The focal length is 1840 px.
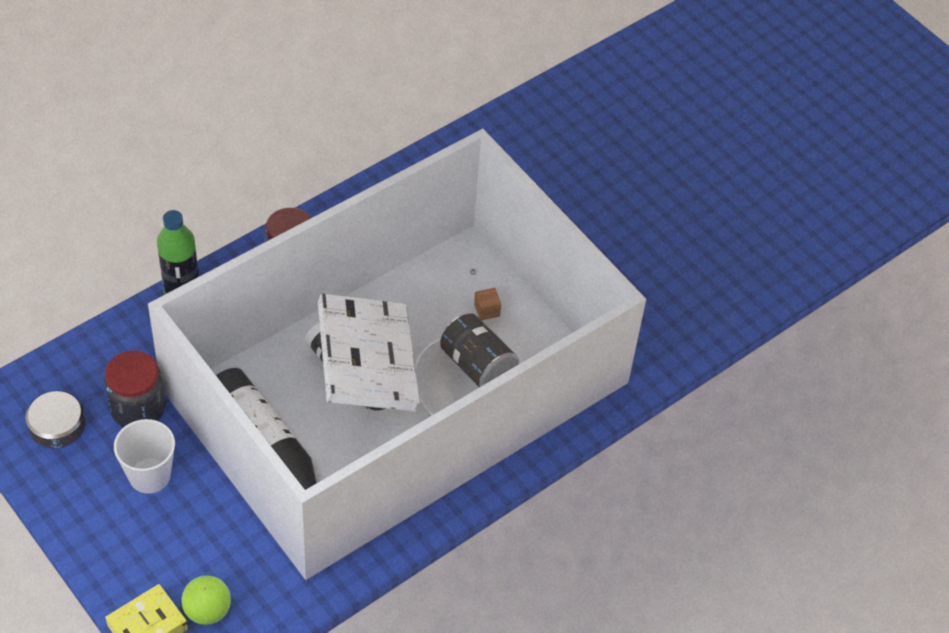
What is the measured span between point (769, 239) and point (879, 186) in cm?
23.7

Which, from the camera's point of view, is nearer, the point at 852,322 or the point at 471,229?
the point at 471,229

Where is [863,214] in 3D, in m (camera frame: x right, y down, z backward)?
(0.654, -0.171, -3.089)

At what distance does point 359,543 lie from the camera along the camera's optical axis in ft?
8.728

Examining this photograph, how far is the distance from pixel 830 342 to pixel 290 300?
4.303 ft

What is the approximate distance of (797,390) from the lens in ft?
11.851

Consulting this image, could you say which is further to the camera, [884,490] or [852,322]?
[852,322]

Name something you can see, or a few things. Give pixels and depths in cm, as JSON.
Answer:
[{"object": "can", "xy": [477, 349], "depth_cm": 273.7}, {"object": "bottle", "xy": [176, 252], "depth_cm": 280.3}]

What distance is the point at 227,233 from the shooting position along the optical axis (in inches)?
148.39

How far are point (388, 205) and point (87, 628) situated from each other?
3.263 ft

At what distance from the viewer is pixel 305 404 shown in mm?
2806

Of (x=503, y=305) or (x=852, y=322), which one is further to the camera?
(x=852, y=322)

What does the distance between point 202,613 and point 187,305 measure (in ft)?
1.475

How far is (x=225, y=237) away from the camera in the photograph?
12.342 feet

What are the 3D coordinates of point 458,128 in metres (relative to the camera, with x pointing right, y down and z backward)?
(-0.027, -0.323, -3.155)

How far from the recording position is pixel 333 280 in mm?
2876

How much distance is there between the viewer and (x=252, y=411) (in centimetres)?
270.3

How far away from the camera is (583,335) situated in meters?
2.642
